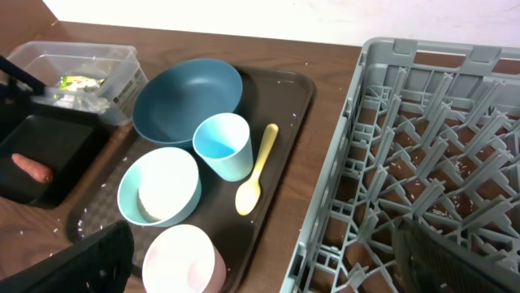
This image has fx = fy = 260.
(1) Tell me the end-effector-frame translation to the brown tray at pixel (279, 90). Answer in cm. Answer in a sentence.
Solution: Shift 3.8 cm to the right, 4.2 cm down and 42.3 cm forward.
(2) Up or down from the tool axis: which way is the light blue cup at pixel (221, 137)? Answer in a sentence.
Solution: Shift down.
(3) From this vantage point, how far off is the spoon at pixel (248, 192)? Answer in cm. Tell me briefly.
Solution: Somewhere near 38.1 cm.
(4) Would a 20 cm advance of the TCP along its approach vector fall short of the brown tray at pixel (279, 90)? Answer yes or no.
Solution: yes
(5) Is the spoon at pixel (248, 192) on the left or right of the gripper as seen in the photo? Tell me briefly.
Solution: Hmm, left.
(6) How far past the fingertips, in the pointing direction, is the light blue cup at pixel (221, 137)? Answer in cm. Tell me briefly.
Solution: Close to 28.6 cm.
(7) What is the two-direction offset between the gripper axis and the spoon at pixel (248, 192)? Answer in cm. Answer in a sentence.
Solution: The sideways and vertical offset from the gripper's axis to the spoon at pixel (248, 192) is 1.5 cm to the left and 14.9 cm down.
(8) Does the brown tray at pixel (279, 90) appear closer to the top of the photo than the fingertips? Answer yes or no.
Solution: Yes.
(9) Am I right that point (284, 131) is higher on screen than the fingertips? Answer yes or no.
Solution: Yes.
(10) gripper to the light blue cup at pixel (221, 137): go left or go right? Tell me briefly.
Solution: Left, as far as I can tell.
